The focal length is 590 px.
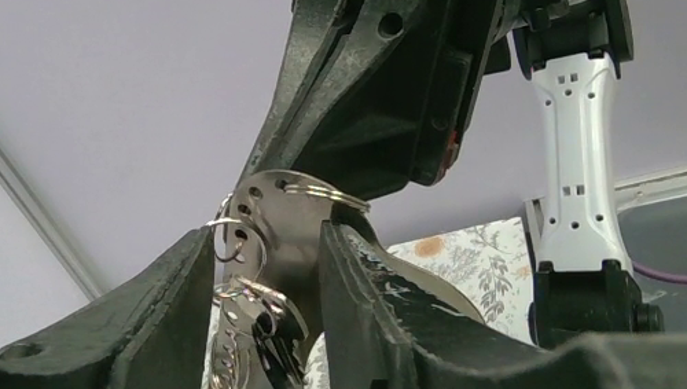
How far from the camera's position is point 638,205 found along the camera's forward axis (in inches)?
29.13

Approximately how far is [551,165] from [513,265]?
0.250 meters

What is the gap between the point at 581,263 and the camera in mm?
475

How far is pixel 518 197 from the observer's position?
81.5cm

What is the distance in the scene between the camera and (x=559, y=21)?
53.6 cm

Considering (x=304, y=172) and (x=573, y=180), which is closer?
(x=304, y=172)

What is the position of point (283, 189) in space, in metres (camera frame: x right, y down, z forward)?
(-0.017, -0.002, 0.163)

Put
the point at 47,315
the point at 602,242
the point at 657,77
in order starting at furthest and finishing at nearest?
the point at 47,315 → the point at 657,77 → the point at 602,242

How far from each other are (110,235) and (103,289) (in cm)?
12.5

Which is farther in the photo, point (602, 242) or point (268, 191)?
point (602, 242)

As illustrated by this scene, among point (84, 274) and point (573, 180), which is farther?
point (84, 274)

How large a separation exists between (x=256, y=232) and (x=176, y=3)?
0.646 meters

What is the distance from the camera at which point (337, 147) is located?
18.9cm

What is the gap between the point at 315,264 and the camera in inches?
6.28

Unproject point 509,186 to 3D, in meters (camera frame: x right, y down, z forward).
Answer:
(0.214, -0.012, 0.809)

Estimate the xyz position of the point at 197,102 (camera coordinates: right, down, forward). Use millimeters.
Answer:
(-204, -128, 797)

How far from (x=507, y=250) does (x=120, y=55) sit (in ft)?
1.862

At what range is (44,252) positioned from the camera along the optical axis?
3.100 ft

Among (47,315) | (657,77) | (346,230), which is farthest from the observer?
(47,315)

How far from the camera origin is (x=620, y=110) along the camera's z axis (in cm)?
72.7

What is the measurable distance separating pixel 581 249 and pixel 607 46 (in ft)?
0.586

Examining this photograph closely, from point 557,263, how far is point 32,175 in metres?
0.796

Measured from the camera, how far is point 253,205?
0.533 ft
